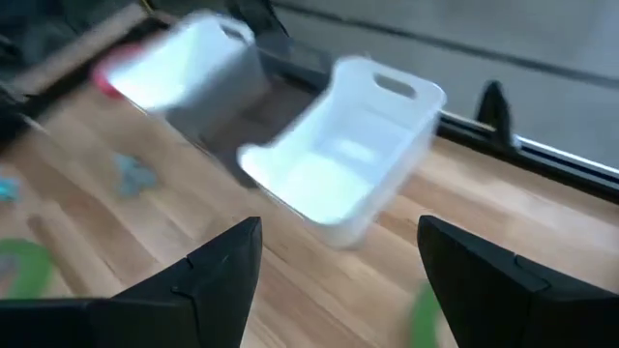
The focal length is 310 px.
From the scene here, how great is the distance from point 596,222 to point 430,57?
5.525ft

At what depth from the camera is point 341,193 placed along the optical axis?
36.5cm

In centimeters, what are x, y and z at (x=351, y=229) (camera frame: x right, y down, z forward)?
(3.6, 5.4, 31.0)

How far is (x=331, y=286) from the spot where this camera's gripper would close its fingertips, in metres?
0.23

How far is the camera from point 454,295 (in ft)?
0.28

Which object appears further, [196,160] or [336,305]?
[196,160]

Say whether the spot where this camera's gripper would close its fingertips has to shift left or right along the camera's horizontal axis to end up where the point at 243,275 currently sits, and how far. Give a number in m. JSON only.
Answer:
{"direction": "left", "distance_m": 0.030}

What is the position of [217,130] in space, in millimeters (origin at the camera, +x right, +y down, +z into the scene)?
(-148, -66, 472)

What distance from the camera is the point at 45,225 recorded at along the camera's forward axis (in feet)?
1.43

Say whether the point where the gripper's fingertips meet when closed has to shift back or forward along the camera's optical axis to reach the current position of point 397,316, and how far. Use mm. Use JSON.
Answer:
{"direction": "forward", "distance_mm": 180}

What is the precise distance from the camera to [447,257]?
8.7 centimetres

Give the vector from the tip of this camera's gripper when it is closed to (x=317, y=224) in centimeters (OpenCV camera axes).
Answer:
(-0.8, 2.7, 17.7)

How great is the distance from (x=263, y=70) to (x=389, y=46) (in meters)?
1.61

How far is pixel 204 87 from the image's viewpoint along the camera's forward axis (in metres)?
0.43

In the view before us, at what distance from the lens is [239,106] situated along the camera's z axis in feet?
1.62

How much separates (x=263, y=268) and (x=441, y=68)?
1704 millimetres

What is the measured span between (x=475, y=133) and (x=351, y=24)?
6.538ft

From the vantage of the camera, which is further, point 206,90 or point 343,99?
point 206,90

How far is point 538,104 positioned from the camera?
56.93 inches

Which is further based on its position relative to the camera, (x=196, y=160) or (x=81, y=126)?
(x=81, y=126)

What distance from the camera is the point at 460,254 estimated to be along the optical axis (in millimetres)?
81

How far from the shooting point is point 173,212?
40.7 centimetres

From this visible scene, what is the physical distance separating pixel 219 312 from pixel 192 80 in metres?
0.56

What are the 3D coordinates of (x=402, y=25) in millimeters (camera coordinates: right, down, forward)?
(558, -955, 1998)

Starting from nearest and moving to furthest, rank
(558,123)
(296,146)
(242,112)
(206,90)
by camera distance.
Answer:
1. (296,146)
2. (206,90)
3. (242,112)
4. (558,123)

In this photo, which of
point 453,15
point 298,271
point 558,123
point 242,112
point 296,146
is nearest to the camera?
point 298,271

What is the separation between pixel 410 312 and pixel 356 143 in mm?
200
